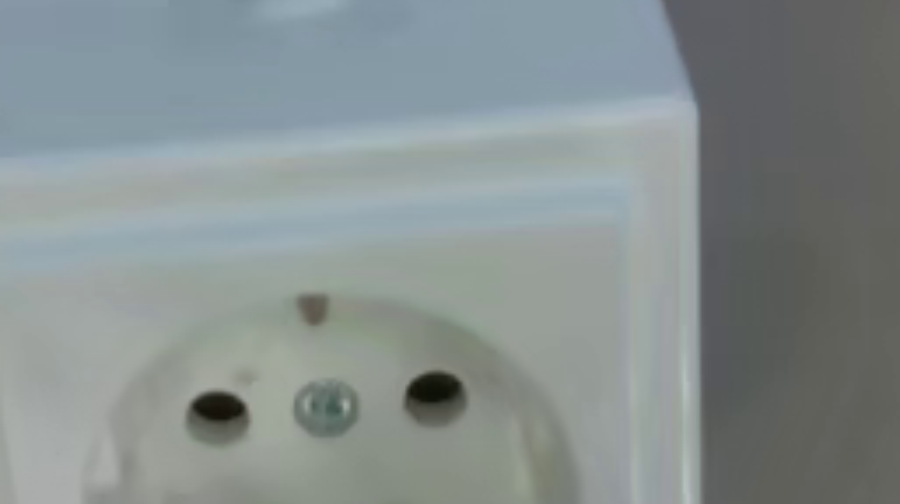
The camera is 0.20 m above the work surface.
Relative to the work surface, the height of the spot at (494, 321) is 0.05 m.
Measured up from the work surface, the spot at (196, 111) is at 0.04 m.
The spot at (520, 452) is 0.04 m above the work surface.
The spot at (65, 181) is 0.05 m above the work surface.
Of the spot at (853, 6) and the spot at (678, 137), the spot at (678, 137) is higher.
